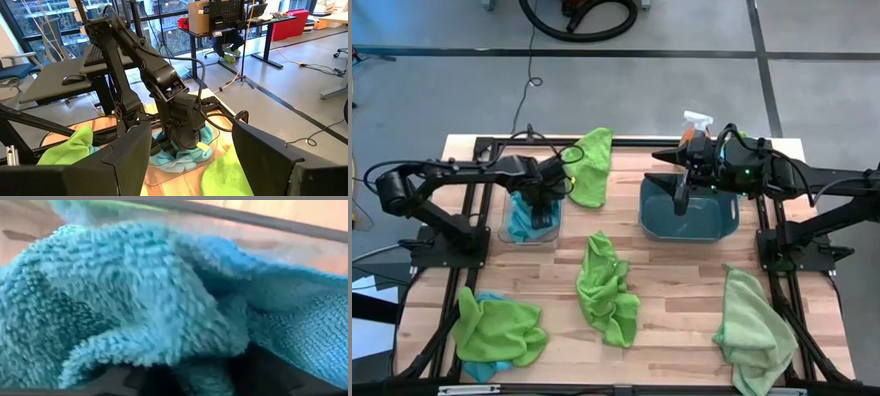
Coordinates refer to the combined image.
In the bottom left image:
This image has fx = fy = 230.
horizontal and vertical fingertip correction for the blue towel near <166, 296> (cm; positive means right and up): -1.5, +3.3
